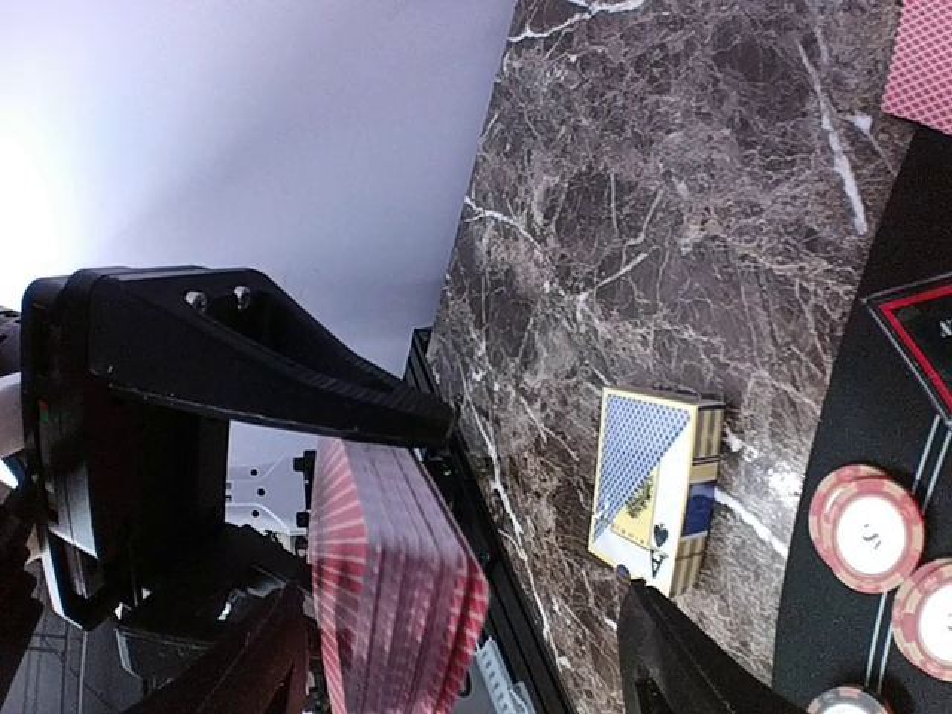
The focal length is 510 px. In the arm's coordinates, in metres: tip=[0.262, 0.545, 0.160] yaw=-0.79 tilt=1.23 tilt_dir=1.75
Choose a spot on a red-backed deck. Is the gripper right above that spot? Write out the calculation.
Red-backed deck: pixel (394, 597)
Where the gripper would land: (464, 616)
Error right in the picture ≈ 0.018 m, after correcting for the viewing angle (in raw pixels, the point is left of the landing spot)
Error up in the picture ≈ 0.013 m
Picture right, in the arm's axes = (cos(yaw), sin(yaw)) = (cos(-0.79), sin(-0.79)) = (0.704, -0.710)
Picture up, in the arm's axes = (-sin(yaw), cos(yaw)) = (0.710, 0.704)
Move = error right × picture right + error up × picture up = 0.018 × (0.704, -0.710) + 0.013 × (0.710, 0.704) = (0.022, -0.004) m
New position = tip + move = (0.262, 0.545) + (0.022, -0.004) = (0.284, 0.541) m
Length of the move = √(0.022² + (-0.004)²) = 0.022 m
Lined up (within 0.02 m)? 0.022 ≥ 0.02, so no
